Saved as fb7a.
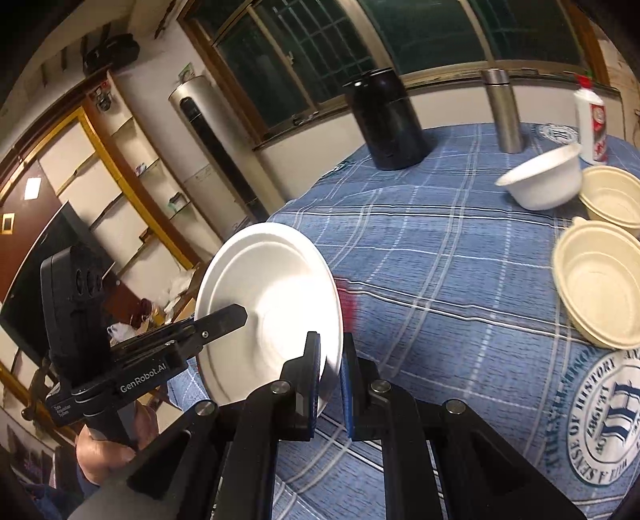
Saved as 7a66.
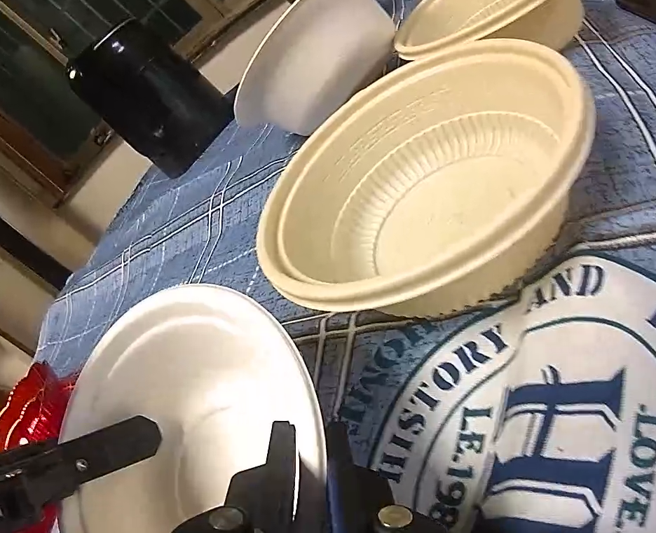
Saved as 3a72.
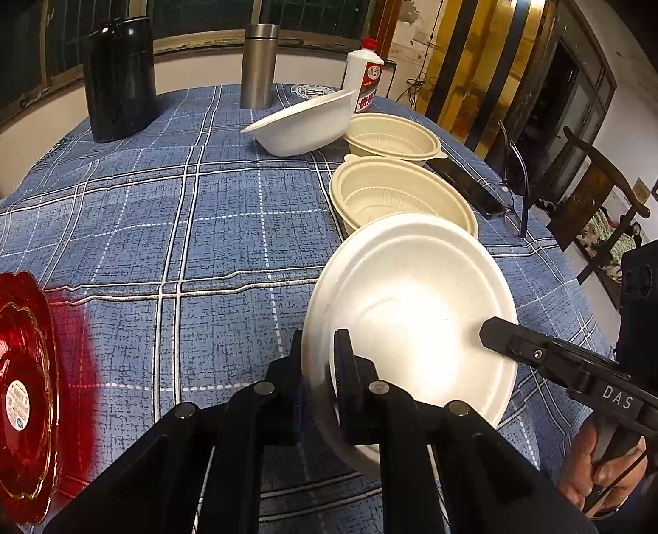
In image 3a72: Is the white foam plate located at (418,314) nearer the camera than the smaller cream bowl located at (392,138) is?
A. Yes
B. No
A. Yes

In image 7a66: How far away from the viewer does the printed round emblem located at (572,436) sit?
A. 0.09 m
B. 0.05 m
A. 0.09 m

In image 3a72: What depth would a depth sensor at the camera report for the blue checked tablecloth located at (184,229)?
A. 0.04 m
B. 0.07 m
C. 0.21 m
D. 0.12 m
C. 0.21 m

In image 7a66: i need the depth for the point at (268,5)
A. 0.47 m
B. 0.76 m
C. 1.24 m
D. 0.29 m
C. 1.24 m

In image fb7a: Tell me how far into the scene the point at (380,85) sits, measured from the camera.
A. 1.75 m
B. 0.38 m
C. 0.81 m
B. 0.38 m

